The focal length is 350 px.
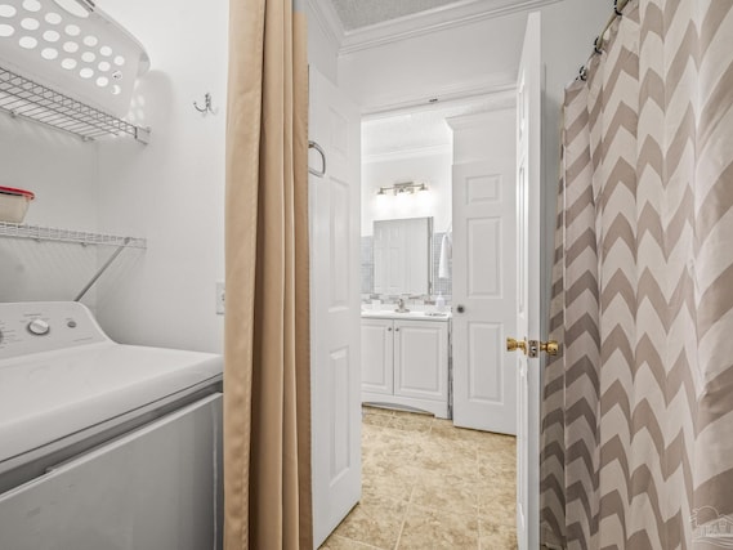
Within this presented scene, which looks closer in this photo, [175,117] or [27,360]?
[27,360]

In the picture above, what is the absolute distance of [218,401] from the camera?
1.02 m

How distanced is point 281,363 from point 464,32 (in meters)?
1.85

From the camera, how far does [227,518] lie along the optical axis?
3.05ft

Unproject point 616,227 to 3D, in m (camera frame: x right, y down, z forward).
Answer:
(0.74, -0.14, 1.08)

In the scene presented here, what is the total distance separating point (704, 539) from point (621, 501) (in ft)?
1.94

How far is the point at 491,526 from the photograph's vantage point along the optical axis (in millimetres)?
1759

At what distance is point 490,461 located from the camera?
2.39 meters

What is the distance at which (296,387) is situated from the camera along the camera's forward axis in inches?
48.5

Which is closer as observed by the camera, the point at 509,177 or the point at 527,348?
the point at 527,348

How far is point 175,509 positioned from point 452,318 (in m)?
2.49

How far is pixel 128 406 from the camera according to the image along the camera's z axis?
28.5 inches

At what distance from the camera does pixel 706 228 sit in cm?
54

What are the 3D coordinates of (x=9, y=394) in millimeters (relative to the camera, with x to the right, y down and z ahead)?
(-698, 234, 647)

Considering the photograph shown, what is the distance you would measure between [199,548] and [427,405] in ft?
8.23

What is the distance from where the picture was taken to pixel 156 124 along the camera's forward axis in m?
1.32

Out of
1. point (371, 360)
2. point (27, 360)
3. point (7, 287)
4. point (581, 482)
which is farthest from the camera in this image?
point (371, 360)

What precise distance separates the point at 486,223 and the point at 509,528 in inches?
79.1

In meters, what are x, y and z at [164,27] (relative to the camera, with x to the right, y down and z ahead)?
(-0.78, -0.96, 1.31)

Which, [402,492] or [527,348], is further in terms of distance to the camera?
[402,492]

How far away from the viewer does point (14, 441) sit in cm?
53

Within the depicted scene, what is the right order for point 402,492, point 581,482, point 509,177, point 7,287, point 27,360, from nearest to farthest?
1. point 27,360
2. point 7,287
3. point 581,482
4. point 402,492
5. point 509,177

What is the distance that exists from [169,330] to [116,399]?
2.13 ft
